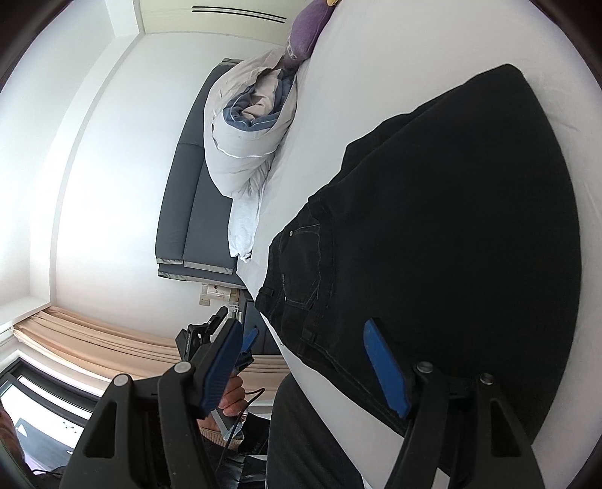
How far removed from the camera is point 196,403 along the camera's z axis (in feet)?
0.198

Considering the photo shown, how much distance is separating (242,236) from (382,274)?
1.213 meters

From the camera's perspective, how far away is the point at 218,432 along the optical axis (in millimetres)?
292

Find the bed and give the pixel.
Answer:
(376, 75)

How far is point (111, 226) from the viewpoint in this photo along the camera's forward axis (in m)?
1.607

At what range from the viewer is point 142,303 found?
1.769 meters

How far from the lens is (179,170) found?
155.3 centimetres

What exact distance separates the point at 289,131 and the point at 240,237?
703mm

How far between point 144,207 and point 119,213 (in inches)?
11.54

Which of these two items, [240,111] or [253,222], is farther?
[253,222]

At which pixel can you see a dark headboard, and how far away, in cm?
(192, 196), 159.2 cm

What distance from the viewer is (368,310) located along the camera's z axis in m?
0.181

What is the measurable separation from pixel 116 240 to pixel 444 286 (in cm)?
234.2

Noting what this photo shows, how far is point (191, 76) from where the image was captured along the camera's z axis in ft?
5.311

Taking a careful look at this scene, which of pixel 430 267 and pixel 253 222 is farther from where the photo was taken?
pixel 253 222

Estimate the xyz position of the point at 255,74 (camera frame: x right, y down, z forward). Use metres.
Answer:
(-0.208, -0.855, 0.818)

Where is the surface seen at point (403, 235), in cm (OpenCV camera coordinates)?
(7.3, -1.5, 15.0)

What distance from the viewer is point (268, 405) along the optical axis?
1.043m

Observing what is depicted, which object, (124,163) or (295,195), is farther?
(124,163)
